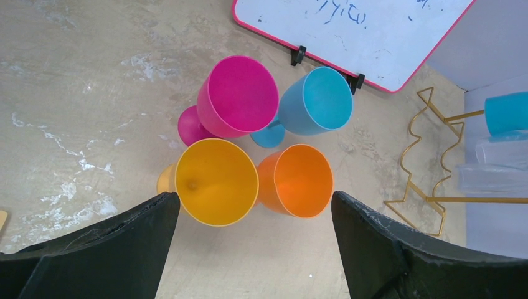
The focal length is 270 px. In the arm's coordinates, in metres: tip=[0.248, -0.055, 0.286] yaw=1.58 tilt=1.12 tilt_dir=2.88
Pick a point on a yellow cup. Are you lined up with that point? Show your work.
Yellow cup: pixel (212, 177)
Going straight down, the gripper lands at: (170, 205)
Gap right in the image ≈ 0.035 m
Gap up in the image ≈ 0.033 m
Image right, in the arm's axes = (cos(yaw), sin(yaw)) = (cos(1.58), sin(1.58)) = (-0.009, 1.000)
Image up, in the arm's axes = (-sin(yaw), cos(yaw)) = (-1.000, -0.009)
Move = gap right × image right + gap up × image up = 0.035 × (-0.009, 1.000) + 0.033 × (-1.000, -0.009) = (-0.033, 0.035) m
Goal = tip + move = (0.248, -0.055) + (-0.033, 0.035) = (0.215, -0.020) m
Length of the move = √((-0.033)² + 0.035²) = 0.048 m
Lined up (within 0.02 m)? 0.048 ≥ 0.02, so no
